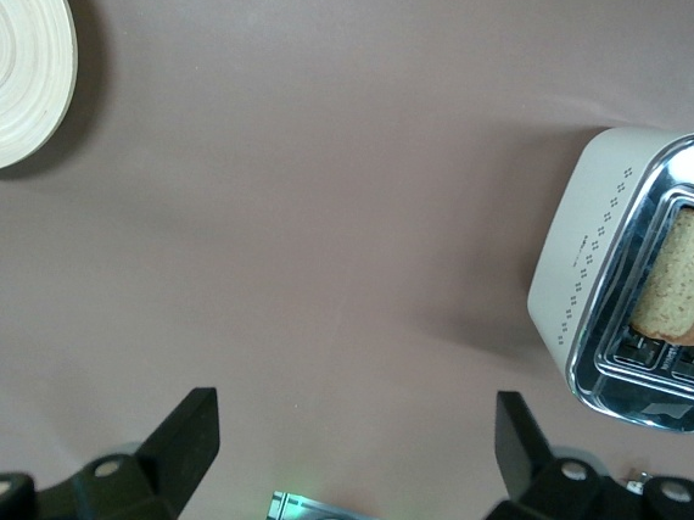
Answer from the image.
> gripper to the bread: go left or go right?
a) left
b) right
b
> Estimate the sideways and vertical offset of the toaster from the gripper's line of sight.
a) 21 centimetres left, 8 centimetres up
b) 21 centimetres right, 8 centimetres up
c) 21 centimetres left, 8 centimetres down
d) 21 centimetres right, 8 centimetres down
b
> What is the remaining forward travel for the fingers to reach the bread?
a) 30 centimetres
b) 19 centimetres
b
